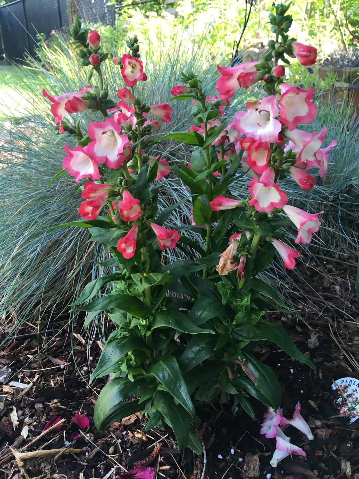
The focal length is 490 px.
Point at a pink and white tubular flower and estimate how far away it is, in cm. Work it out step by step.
Location: (258, 120)
Endpoints: (228, 128), (277, 114)
Span in the image = √((277 - 228)² + (128 - 114)²) = 51 px
True span ≈ 4.9 cm
Distance from the camera = focal length × true span / span in the image = 490 × 4.9 / 51 = 47.1 cm
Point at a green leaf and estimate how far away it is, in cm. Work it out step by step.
Location: (272, 337)
Endpoints: (238, 326), (315, 368)
Span in the image = √((315 - 238)² + (368 - 326)²) = 88 px
True span ≈ 10.0 cm
Distance from the camera = focal length × true span / span in the image = 490 × 10.0 / 88 = 55.7 cm
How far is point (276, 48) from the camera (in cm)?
47.5
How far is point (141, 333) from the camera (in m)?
0.558
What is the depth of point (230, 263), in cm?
51.8
